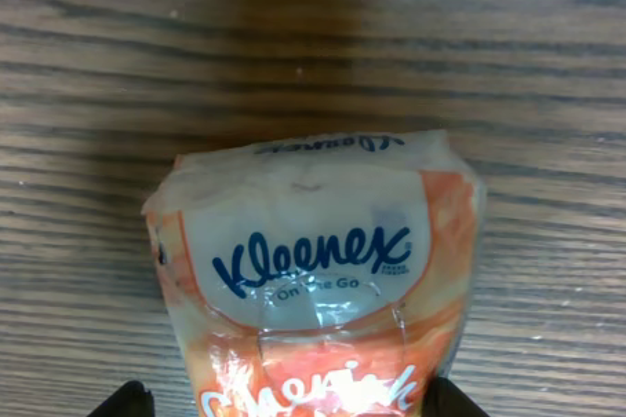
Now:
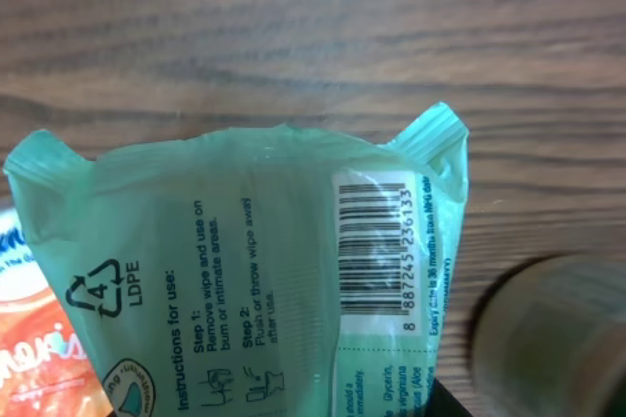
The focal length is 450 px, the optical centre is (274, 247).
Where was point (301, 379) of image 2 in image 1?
out of view
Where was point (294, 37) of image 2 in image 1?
out of view
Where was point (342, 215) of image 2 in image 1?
out of view
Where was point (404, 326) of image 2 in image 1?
out of view
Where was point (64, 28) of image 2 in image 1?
out of view
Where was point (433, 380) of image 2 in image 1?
out of view
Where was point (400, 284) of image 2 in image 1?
out of view
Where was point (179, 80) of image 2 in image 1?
out of view
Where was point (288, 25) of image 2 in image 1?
out of view
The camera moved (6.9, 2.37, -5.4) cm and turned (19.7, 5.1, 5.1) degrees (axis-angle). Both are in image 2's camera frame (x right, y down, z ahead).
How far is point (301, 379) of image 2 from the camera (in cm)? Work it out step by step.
In image 1: out of view, so can't triangulate
Estimated depth: about 7.4 cm
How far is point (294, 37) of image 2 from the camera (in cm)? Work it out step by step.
In image 1: out of view, so can't triangulate
Estimated depth: about 13.7 cm
